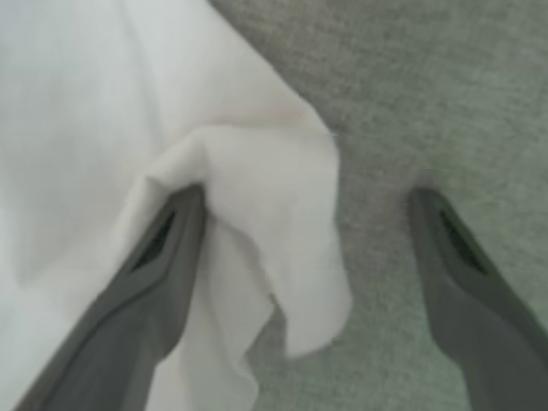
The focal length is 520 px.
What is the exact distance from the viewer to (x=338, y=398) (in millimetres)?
114

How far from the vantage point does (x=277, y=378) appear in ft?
0.372

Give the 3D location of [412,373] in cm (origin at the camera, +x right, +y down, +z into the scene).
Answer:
(3.0, 3.6, 11.0)

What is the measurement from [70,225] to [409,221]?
0.065 meters

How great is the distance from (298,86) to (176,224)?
0.108ft

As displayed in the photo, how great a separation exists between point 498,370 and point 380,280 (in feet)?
0.107

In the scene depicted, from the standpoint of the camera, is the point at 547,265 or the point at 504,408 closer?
the point at 504,408

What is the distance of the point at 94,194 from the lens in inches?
3.93

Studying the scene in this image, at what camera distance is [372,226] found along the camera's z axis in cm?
9.6

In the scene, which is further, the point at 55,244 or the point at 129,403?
the point at 55,244

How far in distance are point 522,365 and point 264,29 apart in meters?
0.064

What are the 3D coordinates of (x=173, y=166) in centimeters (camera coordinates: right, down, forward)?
(-1.9, -0.7, 9.5)

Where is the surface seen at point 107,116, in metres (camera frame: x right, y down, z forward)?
(-0.030, -0.016, 0.094)

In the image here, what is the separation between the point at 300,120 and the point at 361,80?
1.3 centimetres

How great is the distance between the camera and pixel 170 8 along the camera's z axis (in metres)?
0.083

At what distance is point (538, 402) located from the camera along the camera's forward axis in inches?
2.57

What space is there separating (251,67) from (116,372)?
5.2cm

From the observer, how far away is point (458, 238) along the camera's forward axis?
88 mm

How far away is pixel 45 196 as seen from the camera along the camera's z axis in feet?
0.320

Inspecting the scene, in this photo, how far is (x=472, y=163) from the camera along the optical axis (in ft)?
0.298
